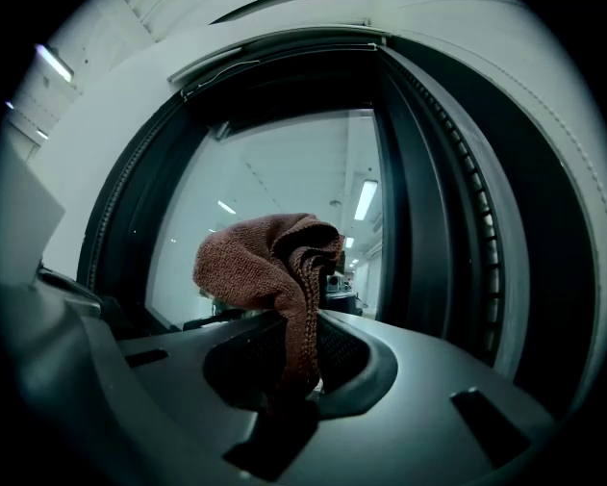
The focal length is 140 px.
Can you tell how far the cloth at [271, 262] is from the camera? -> 94 mm.
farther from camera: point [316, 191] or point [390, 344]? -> Point [316, 191].
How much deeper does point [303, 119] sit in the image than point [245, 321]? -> 363 mm.
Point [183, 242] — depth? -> 485 mm.
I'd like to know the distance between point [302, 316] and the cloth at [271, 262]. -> 40 mm.
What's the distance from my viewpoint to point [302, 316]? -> 87 mm.
